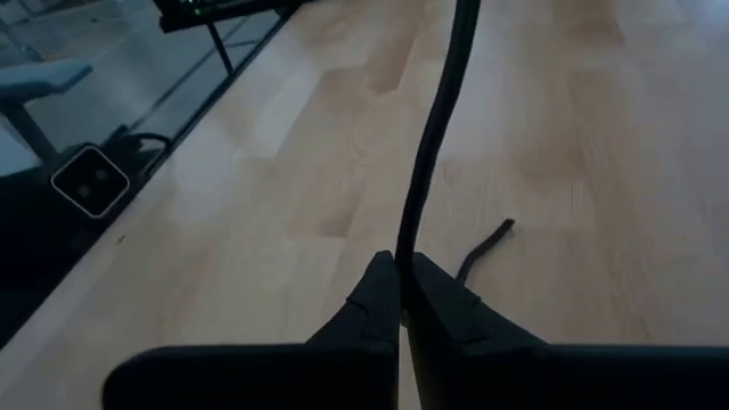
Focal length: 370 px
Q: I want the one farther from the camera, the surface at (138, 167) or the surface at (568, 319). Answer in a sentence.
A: Measured from the camera, the farther of the surface at (138, 167) and the surface at (568, 319) is the surface at (138, 167).
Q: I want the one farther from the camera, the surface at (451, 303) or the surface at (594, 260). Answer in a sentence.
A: Measured from the camera, the farther of the surface at (451, 303) and the surface at (594, 260) is the surface at (594, 260).
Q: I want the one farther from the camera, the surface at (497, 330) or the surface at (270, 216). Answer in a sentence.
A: Measured from the camera, the farther of the surface at (497, 330) and the surface at (270, 216) is the surface at (270, 216).
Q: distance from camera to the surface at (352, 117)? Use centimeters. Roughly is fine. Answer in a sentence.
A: The estimated depth of the surface at (352, 117) from the camera is 30 centimetres.
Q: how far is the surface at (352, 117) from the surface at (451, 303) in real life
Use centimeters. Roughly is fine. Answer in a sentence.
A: The direct distance between the surface at (451, 303) and the surface at (352, 117) works out to 25 centimetres.
